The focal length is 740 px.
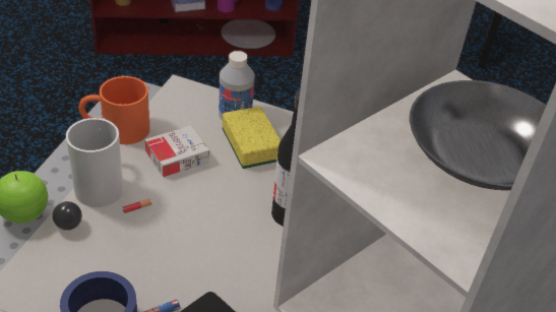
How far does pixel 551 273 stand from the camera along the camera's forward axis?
87.7cm

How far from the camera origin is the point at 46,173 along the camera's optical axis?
1.18 m

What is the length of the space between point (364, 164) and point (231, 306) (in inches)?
12.58

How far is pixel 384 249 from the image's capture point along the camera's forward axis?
1108mm

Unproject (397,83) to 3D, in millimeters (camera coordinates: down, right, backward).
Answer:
(-85, 142, -891)

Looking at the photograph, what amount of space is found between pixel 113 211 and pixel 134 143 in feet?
0.52

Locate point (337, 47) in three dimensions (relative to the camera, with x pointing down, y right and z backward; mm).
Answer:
(-110, 61, -762)

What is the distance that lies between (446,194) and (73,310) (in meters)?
0.51

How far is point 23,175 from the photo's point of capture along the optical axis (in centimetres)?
107.7

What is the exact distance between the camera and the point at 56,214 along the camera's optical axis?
107.1 centimetres

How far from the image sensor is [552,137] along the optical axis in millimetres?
579

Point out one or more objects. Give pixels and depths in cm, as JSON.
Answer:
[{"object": "sponge", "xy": [251, 136], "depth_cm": 123.2}, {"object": "mug", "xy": [96, 166], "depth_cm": 107.9}]

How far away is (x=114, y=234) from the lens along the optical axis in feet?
3.60

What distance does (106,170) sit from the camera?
109.2cm
